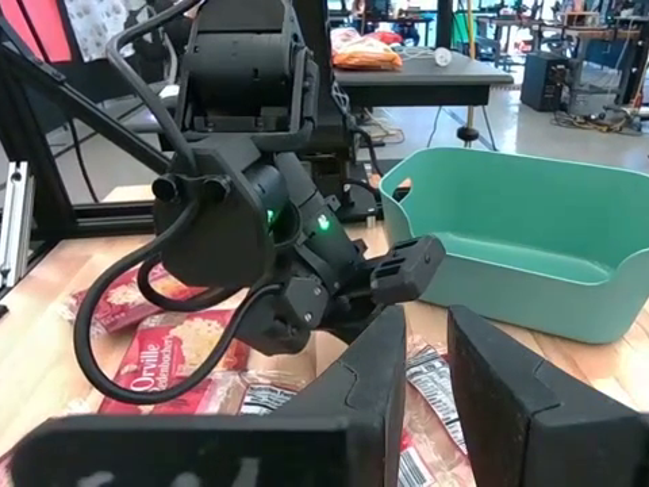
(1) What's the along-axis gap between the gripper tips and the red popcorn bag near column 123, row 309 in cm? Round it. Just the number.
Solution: 27
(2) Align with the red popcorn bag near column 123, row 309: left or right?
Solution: left
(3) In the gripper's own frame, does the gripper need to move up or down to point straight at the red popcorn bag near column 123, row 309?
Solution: down
